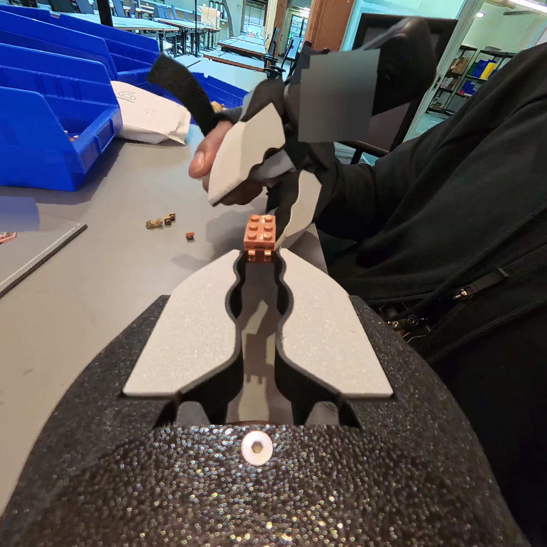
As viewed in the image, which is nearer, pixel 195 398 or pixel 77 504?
pixel 77 504

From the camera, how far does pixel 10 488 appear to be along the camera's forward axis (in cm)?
11.7

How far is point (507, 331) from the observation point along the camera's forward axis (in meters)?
0.18

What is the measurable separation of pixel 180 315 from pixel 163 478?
0.153ft

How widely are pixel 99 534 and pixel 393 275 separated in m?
0.30

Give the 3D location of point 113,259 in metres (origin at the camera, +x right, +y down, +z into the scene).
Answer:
(-0.152, -0.013, 0.235)

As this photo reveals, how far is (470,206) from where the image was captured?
9.50 inches

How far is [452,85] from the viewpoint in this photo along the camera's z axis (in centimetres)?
490.6

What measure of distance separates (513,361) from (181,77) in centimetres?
28.2

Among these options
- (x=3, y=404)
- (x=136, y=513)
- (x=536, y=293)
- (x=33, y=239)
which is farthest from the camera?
(x=33, y=239)

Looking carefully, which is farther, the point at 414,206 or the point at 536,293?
the point at 414,206

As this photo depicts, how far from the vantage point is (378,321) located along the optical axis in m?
0.09

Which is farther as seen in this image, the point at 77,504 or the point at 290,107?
the point at 290,107

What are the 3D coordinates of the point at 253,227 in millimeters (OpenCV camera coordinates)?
(-11, -25, 138)

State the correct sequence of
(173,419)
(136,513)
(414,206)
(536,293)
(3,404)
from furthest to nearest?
(414,206) > (536,293) > (3,404) > (173,419) > (136,513)

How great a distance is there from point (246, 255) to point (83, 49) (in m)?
0.64

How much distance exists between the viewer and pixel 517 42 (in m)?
3.82

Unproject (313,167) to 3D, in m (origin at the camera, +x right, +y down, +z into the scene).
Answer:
(0.032, -0.088, 0.214)

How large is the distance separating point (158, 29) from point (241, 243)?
541.2cm

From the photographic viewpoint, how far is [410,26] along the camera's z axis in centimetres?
15.8

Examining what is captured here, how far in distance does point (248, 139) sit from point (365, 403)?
153 millimetres

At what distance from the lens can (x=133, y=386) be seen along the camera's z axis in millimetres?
62

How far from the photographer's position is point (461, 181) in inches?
10.79
